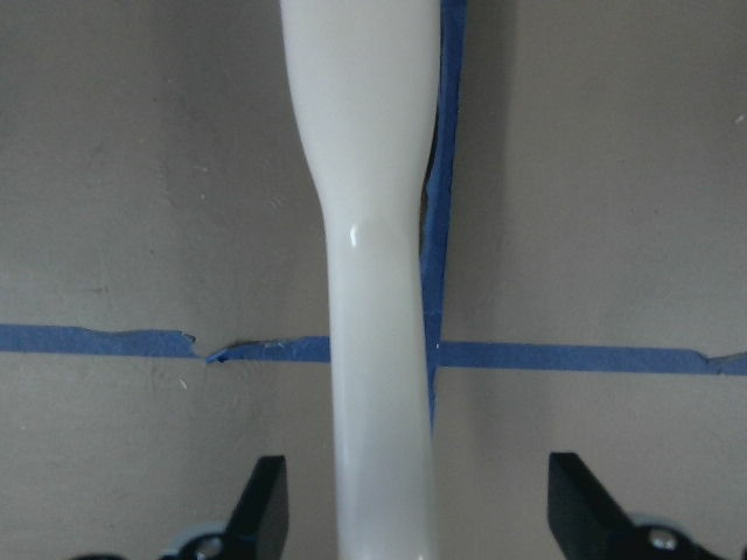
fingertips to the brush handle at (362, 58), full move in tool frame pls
15 mm left, 114 mm up and 21 mm back

